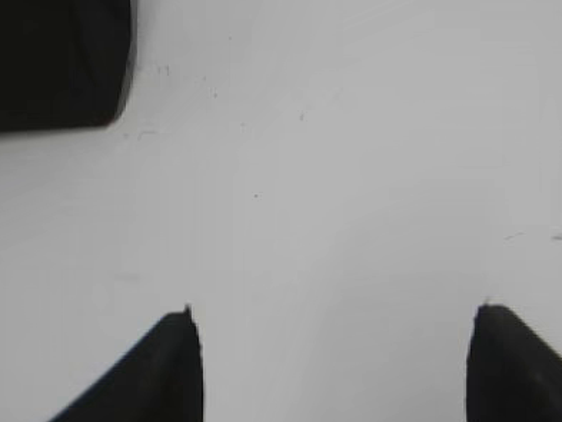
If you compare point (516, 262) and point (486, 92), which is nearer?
point (516, 262)

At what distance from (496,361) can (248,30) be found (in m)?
0.397

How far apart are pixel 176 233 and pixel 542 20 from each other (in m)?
0.283

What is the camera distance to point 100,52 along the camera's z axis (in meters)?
0.412

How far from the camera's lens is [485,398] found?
10.7 cm

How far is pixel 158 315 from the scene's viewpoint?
14.26 inches

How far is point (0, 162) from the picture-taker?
41.8 centimetres

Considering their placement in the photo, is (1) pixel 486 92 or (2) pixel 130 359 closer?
(2) pixel 130 359

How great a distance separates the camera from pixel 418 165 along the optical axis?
406mm

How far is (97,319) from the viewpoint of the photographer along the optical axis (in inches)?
14.26

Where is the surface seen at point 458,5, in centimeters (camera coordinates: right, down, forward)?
(12.2, -14.1, 47.6)

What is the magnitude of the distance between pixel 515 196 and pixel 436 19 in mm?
147

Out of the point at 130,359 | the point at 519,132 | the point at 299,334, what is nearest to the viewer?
the point at 130,359

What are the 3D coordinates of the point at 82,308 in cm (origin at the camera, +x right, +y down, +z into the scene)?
(-10.0, 4.9, 36.7)

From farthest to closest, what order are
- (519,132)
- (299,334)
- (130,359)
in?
1. (519,132)
2. (299,334)
3. (130,359)

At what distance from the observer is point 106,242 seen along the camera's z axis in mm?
387

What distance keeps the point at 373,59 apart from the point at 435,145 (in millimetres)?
77

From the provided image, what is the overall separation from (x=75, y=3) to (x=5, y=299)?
0.520 feet

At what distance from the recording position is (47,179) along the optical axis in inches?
16.15

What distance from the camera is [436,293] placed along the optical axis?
361 millimetres

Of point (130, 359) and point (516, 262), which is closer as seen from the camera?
point (130, 359)

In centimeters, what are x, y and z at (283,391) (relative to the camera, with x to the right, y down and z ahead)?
(0.1, 8.7, 33.7)

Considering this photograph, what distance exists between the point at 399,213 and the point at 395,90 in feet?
0.300
